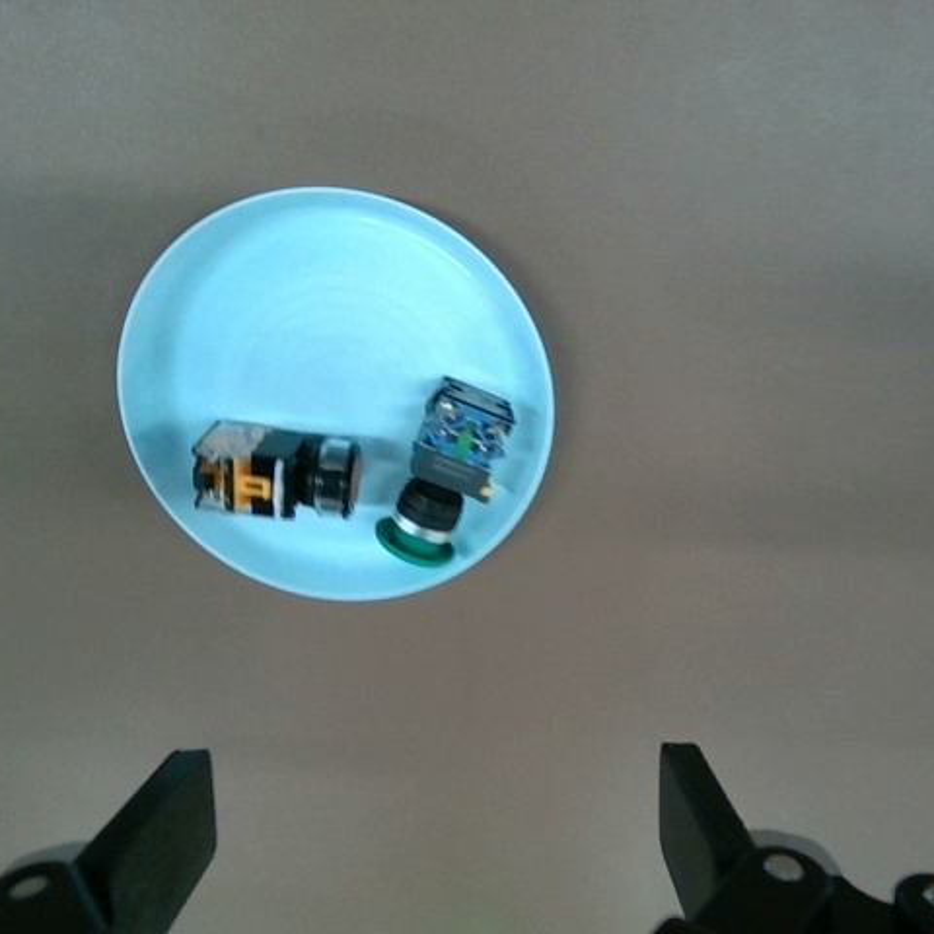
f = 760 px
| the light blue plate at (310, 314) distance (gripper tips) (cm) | 21.6 |
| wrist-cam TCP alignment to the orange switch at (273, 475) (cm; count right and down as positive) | -8.0, -4.9 |
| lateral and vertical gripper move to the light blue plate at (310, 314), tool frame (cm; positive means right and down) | -6.6, -11.7 |
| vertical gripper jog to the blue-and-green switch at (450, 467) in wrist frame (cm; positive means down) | -5.2 |
